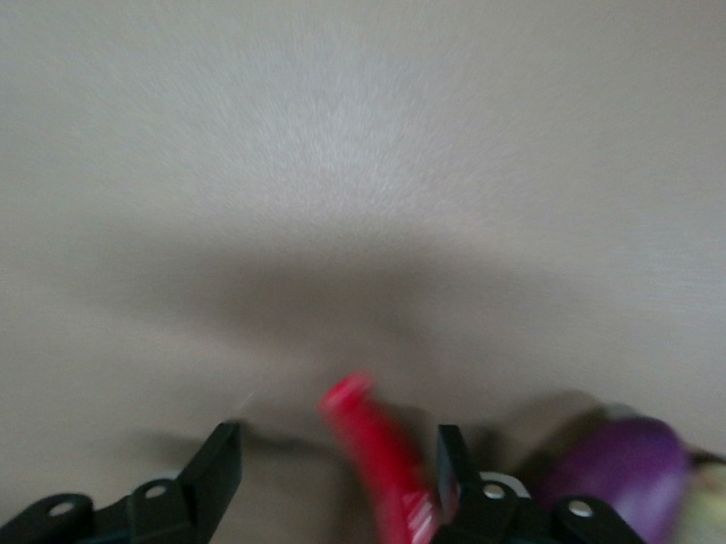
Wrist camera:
Side of the eggplant with respect to the end effector: left or right? Tell me briefly. Answer: Looks like right.
what's the side-to-side gap from the fingers to the chili
Tell me briefly. Answer: From here, 0.6 inches to the right.
depth of the chili
Tell me briefly. Answer: Estimated at 5.4 inches.
